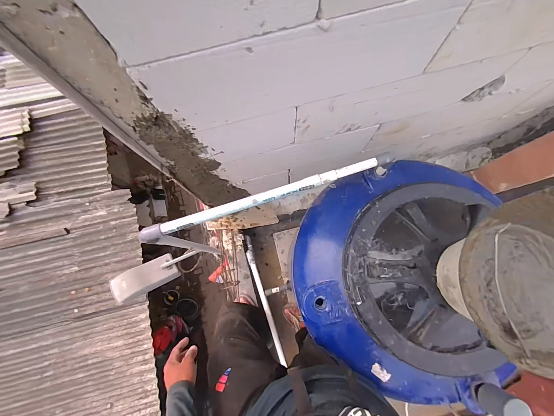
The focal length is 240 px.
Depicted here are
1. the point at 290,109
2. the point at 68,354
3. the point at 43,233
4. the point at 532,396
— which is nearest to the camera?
the point at 290,109

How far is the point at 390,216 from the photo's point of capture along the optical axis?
0.587m

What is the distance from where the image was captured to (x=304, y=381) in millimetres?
457

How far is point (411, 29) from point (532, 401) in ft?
5.432

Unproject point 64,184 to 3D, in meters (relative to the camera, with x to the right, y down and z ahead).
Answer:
(-1.923, -0.211, 2.216)

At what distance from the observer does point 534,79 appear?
2.495 ft

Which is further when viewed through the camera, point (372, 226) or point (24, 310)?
point (24, 310)

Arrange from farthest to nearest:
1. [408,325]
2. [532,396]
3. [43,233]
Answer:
[43,233] > [532,396] > [408,325]

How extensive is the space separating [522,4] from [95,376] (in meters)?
2.756

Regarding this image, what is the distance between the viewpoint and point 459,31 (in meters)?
0.483

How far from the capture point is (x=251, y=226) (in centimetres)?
114.6

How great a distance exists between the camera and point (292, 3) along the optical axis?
0.360 m

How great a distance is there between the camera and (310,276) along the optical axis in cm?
66.5

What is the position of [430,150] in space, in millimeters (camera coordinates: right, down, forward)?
(751, -282, 1199)

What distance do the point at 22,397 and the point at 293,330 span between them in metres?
2.074

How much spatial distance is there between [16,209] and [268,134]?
2512 mm

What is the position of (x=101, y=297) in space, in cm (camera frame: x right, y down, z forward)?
(-144.0, 73.5, 200.4)

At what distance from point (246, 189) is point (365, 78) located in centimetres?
61.6

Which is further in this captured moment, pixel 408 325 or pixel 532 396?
pixel 532 396

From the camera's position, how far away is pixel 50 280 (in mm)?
1853

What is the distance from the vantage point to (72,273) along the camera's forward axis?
1.967 metres

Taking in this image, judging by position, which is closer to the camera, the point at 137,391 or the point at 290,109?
the point at 290,109

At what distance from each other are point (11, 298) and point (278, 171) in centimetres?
234.5
